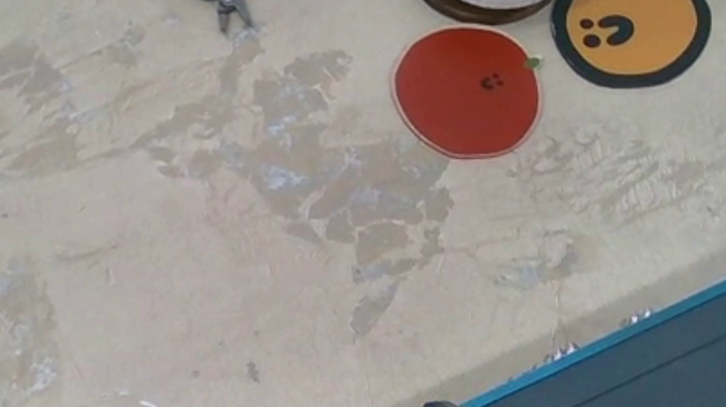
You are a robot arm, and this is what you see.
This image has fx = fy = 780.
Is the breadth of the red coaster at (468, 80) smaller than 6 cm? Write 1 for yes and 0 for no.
0
